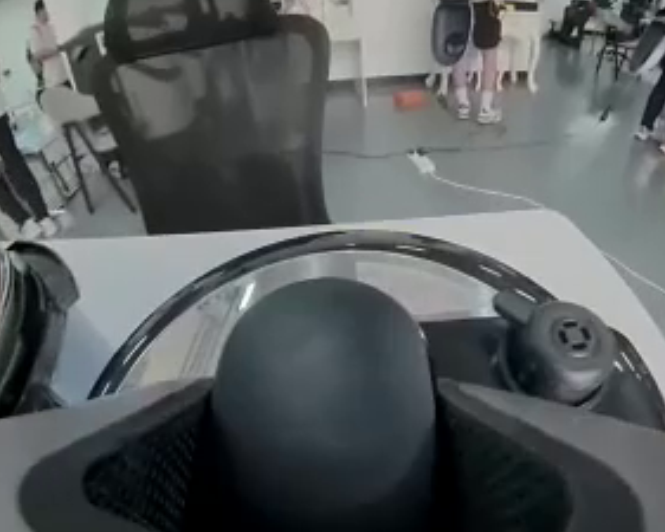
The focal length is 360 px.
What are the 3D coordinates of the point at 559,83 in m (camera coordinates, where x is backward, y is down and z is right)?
(-3.105, -1.849, 2.435)

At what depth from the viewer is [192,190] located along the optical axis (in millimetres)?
774

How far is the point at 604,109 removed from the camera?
8.698ft

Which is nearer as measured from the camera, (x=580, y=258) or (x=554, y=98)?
(x=580, y=258)

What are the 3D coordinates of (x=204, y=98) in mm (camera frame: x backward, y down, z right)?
(-673, -347, -272)

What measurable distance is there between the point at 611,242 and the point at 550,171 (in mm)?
673

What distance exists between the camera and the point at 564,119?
8.344ft

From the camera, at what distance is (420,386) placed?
8.6 cm

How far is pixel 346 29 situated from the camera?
2681 millimetres

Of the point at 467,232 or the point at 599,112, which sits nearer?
the point at 467,232

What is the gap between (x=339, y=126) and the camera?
2685 mm

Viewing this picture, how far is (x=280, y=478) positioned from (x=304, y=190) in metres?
0.73

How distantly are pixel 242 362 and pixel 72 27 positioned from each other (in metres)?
3.29

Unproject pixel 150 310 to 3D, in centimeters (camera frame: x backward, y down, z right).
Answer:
(-43.7, 6.3, -23.3)

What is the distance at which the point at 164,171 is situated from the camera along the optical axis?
2.448ft

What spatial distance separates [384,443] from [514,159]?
8.252ft

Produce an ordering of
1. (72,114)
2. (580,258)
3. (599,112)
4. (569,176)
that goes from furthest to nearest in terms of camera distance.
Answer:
(599,112), (569,176), (72,114), (580,258)

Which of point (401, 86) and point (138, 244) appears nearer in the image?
point (138, 244)

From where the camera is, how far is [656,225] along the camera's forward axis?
162.4 centimetres

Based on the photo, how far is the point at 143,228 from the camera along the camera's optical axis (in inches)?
76.31

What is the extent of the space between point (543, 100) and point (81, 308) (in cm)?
367.4

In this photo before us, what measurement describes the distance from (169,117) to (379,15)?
3.03 m

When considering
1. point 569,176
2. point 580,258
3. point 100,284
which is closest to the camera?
point 580,258
